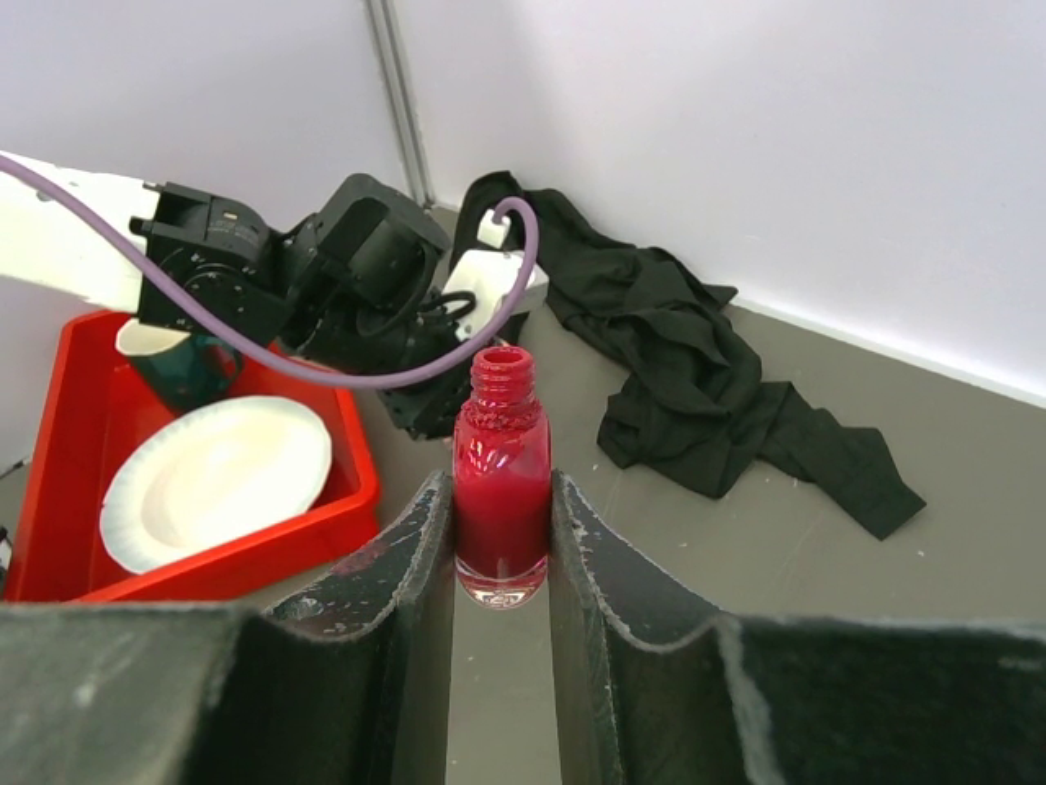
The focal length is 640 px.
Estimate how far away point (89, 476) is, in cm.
64.1
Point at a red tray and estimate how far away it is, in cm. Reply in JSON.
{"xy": [100, 412], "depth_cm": 72.3}
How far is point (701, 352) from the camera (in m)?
0.607
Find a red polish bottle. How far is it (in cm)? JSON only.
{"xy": [502, 448], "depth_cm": 12.2}
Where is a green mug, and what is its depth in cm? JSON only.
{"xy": [190, 368], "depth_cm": 66.7}
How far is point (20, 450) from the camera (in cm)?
76.6
